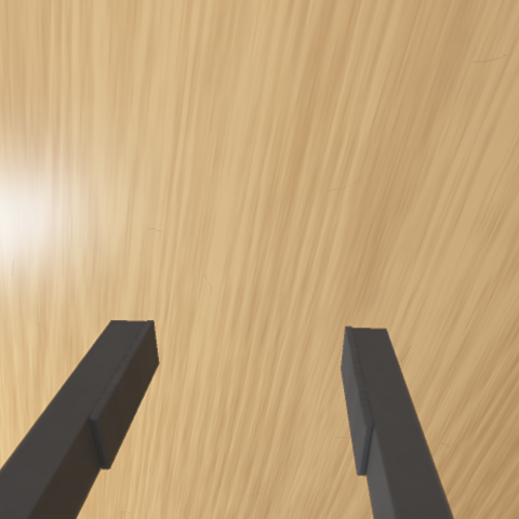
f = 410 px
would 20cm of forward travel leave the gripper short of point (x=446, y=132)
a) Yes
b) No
b
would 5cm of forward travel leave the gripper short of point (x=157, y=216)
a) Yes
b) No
a
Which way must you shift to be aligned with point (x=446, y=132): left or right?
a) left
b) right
b
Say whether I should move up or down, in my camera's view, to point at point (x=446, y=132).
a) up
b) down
a
